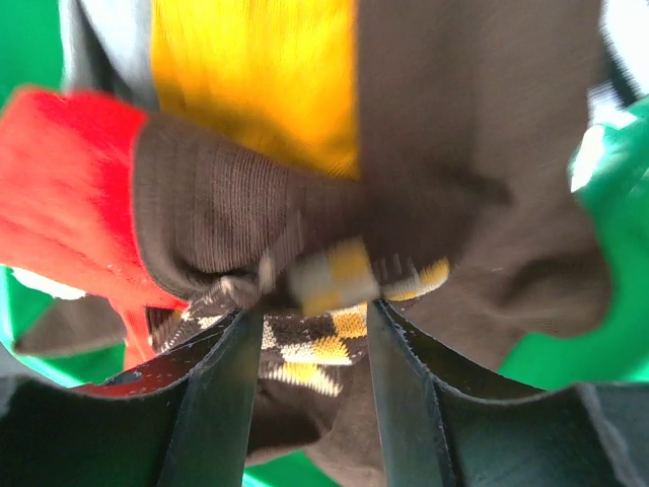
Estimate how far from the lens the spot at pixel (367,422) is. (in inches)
Maybe 7.3 in.

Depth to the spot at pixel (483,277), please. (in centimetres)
14.9 cm or so.

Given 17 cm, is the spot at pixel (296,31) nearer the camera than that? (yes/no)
yes

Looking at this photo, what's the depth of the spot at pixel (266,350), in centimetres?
It's 15.9 cm away.

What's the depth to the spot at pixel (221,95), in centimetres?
About 13.5 cm.

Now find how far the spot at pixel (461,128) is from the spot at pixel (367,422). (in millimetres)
That's roughly 136 mm.

